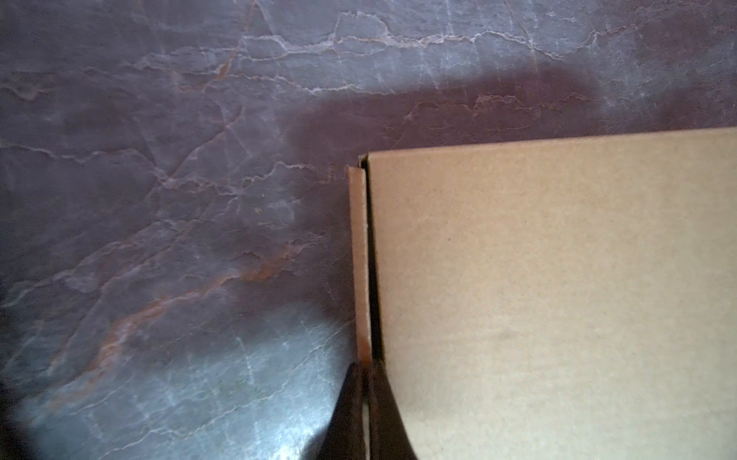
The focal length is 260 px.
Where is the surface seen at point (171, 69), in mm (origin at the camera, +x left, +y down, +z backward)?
(85, -66, -114)

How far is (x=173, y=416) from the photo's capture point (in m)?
0.110

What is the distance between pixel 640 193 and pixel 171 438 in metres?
0.220

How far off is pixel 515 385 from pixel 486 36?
0.188m

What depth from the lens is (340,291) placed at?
133mm

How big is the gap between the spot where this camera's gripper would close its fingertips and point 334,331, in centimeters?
4.0

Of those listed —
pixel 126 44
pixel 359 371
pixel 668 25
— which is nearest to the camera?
pixel 359 371

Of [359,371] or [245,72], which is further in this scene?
[245,72]

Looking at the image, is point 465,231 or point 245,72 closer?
point 465,231

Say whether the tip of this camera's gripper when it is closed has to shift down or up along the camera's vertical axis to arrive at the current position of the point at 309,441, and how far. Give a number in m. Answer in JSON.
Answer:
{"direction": "down", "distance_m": 0.046}

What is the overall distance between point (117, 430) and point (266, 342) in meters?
0.062

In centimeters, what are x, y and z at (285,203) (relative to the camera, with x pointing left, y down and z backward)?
(3.9, -1.1, -12.7)

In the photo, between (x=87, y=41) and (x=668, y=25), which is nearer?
(x=87, y=41)

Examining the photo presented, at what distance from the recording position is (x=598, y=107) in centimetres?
19.9

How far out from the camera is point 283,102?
12.8cm

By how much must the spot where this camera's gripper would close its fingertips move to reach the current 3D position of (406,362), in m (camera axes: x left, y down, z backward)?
(-0.016, -0.004, -0.003)

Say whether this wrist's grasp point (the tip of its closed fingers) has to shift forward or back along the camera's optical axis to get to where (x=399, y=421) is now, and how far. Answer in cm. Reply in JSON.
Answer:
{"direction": "back", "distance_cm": 2.7}

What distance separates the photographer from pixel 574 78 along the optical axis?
7.55 inches

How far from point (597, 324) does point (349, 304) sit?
10.6 centimetres

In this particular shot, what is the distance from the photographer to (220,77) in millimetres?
120

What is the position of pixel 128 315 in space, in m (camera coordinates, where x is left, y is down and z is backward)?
(0.097, 0.033, -0.106)

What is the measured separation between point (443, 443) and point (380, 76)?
163 mm

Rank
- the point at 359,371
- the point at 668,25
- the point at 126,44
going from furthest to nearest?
the point at 668,25 > the point at 126,44 > the point at 359,371

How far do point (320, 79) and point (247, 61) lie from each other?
0.035 metres

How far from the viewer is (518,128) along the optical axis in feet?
0.569

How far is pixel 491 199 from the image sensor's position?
0.333 feet

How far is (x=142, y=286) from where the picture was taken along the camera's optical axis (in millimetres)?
108
